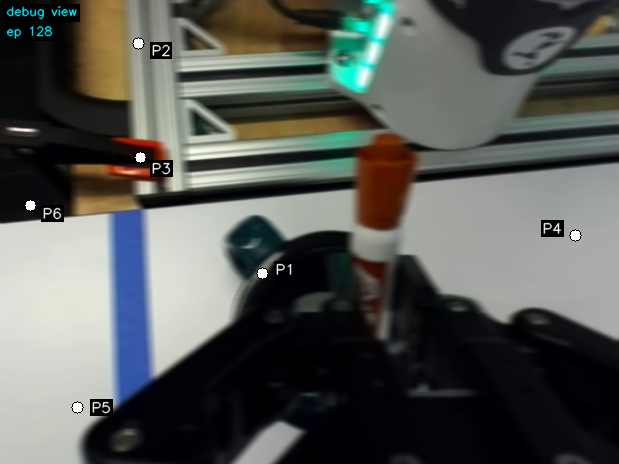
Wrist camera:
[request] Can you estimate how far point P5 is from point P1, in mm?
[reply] 161 mm
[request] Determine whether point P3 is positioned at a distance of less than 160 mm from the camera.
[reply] no
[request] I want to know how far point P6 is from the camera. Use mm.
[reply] 1107 mm
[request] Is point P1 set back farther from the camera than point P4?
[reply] no
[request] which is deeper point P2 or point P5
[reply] point P2
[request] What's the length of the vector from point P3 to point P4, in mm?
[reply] 329 mm
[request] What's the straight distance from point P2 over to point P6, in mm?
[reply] 922 mm
